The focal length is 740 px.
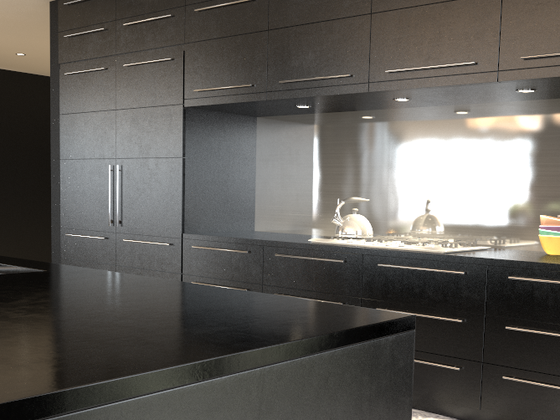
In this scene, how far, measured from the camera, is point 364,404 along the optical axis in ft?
4.53

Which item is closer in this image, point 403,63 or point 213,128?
point 403,63

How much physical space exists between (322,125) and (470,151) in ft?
3.59

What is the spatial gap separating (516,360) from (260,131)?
2652mm

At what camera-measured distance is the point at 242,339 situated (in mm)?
1219

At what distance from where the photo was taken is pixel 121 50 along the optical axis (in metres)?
5.27

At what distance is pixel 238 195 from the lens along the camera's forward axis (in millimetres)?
5249

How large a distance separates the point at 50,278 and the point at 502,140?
9.52ft

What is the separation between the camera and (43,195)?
382 inches

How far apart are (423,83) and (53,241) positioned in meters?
3.44

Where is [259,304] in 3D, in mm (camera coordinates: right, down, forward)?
(-46, 207, 1600)

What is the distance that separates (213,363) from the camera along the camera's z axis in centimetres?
108

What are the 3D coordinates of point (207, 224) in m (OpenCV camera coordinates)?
(-0.49, 0.10, 5.03)

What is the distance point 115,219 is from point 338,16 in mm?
2263

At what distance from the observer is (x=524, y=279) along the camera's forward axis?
3315 millimetres

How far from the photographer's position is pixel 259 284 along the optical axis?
4.44 metres

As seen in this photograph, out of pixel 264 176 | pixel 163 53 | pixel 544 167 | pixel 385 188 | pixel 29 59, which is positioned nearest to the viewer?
pixel 544 167

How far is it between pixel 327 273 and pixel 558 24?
1.70 meters

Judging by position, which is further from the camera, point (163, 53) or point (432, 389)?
point (163, 53)

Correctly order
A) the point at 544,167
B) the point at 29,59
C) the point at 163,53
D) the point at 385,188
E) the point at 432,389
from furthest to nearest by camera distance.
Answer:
the point at 29,59 > the point at 163,53 > the point at 385,188 > the point at 544,167 > the point at 432,389

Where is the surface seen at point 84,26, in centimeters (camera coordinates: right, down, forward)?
(-143, -133, 555)

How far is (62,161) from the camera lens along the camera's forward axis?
577 centimetres

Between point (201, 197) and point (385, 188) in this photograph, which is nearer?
point (385, 188)
